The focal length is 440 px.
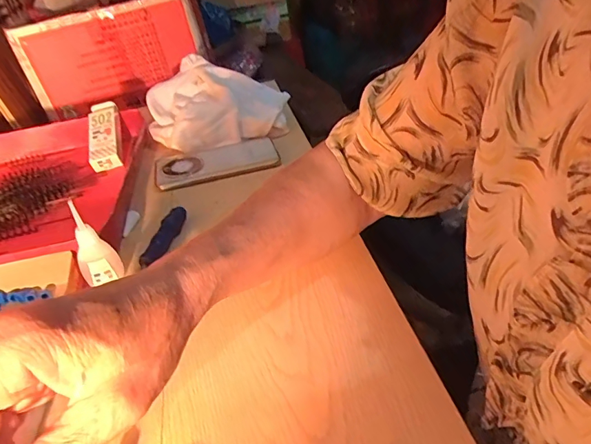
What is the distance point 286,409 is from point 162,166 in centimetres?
39.1

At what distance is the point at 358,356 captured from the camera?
33.3cm

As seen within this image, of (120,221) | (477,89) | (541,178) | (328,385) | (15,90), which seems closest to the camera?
(541,178)

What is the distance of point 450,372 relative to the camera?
3.385ft

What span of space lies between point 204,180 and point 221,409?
32.4cm

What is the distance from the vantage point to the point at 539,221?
23.6cm

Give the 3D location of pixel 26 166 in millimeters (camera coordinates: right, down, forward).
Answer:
(-386, -79, 634)

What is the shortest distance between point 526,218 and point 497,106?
0.220 ft

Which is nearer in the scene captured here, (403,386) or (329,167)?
(403,386)

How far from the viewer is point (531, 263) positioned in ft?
0.781

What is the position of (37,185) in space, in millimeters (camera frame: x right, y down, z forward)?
(-343, -49, 588)

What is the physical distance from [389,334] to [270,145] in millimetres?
382

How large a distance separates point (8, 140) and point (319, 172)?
56.0 centimetres

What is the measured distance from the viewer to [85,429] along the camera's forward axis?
7.36 inches

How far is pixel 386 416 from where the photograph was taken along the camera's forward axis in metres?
0.291

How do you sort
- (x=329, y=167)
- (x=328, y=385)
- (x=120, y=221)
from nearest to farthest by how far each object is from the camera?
(x=328, y=385) → (x=329, y=167) → (x=120, y=221)

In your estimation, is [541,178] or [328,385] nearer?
[541,178]

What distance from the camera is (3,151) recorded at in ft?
2.228

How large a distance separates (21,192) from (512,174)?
579 millimetres

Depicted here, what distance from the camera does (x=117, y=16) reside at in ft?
2.714

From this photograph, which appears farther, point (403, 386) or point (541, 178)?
point (403, 386)

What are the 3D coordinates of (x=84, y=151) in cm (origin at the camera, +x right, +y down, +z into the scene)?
(-31.8, -10.6, 66.5)

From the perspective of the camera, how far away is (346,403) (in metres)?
0.302
